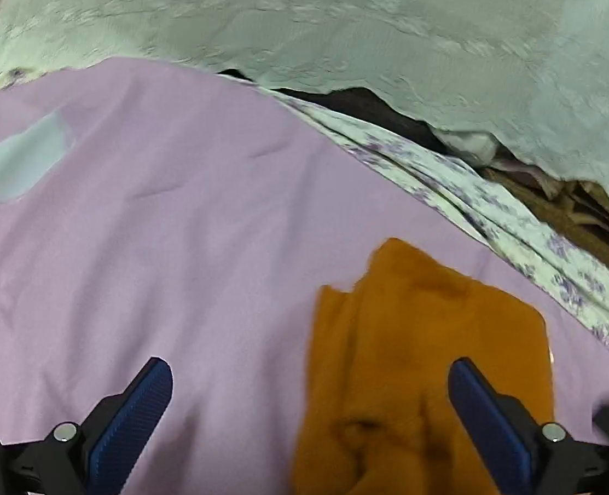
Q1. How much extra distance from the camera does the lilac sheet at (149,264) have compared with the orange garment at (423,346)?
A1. 3.2 cm

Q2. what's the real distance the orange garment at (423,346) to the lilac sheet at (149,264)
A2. 17.0 cm

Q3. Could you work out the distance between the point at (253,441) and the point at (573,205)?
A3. 66.6 cm

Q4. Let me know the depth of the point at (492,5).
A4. 36.7 cm

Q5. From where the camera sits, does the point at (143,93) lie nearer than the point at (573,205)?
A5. Yes

